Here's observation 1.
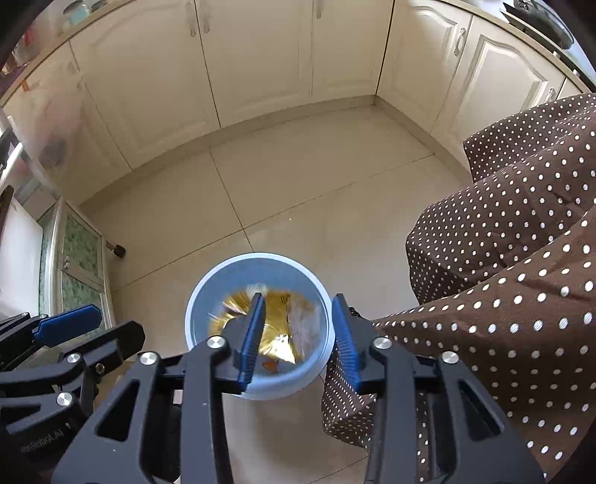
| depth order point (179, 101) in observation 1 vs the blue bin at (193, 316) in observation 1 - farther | Point (179, 101) in observation 1. |
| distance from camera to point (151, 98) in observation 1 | 0.571 m. |
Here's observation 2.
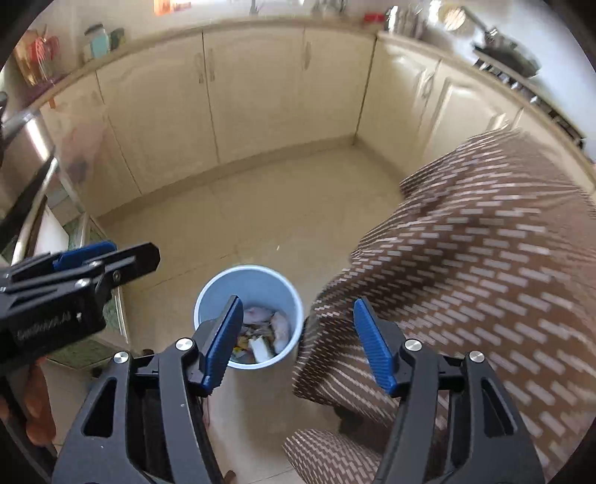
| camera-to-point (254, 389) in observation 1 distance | 0.312 m. |
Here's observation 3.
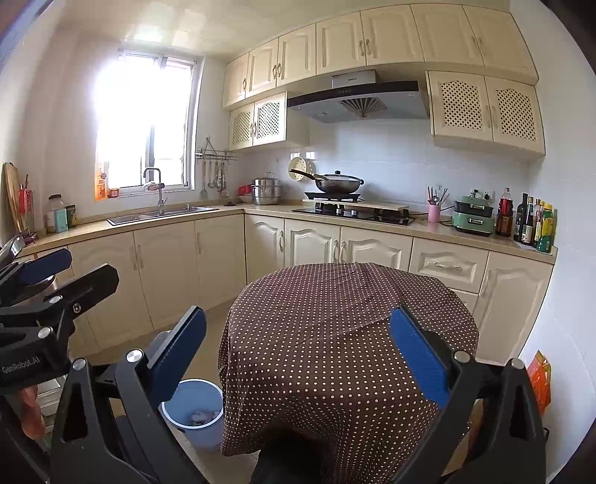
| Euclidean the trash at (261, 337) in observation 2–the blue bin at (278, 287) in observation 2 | 0.183 m. |
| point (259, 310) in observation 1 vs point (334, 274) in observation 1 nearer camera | Point (259, 310) in observation 1. |
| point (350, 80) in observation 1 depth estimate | 0.902 m. |
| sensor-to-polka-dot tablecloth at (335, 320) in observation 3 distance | 0.437 m. |
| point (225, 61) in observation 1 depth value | 0.601 m. |
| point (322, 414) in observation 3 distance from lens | 0.273 m. |
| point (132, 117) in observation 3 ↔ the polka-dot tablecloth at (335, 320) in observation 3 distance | 2.126 m. |
